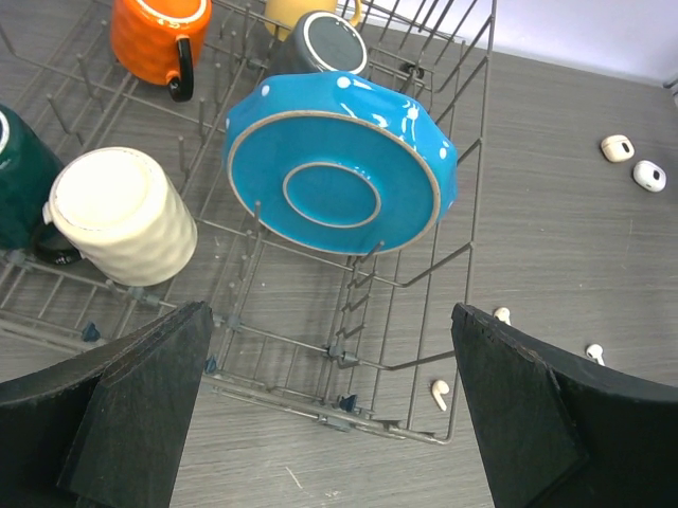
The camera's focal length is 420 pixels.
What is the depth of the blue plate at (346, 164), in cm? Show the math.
Real span: about 17.4 cm
Opposite edges: (225, 163), (456, 163)
Span in the image = 456 - 225 = 231 px
Depth = focal length * real span / span in the image = 420 * 17.4 / 231 = 31.6 cm
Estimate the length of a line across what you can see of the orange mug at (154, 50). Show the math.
Real span: about 8.6 cm
Opposite edges: (113, 50), (199, 50)
Span in the image = 199 - 113 = 86 px
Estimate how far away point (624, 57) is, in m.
0.78
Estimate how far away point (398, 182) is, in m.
0.31
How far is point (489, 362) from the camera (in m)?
0.11
